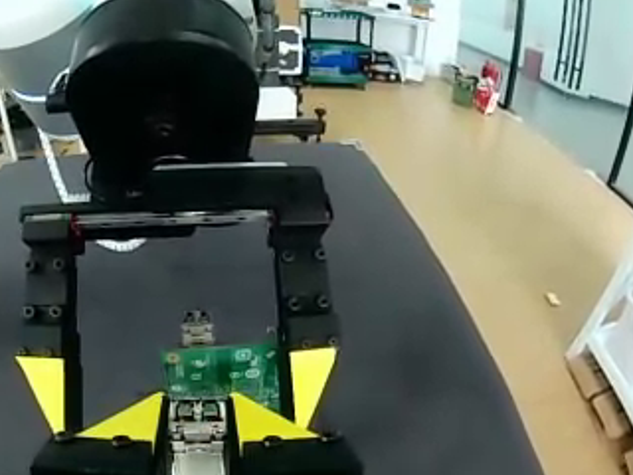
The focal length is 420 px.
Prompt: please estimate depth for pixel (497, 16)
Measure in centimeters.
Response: 364.8 cm.

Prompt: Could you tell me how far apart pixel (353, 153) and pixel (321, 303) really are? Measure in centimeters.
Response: 59.0 cm.

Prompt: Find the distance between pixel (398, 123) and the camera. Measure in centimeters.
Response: 302.0 cm.

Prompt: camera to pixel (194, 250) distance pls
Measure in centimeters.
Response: 46.9 cm.

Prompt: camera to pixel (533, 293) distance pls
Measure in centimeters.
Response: 161.3 cm.

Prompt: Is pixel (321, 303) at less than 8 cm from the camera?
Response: No.

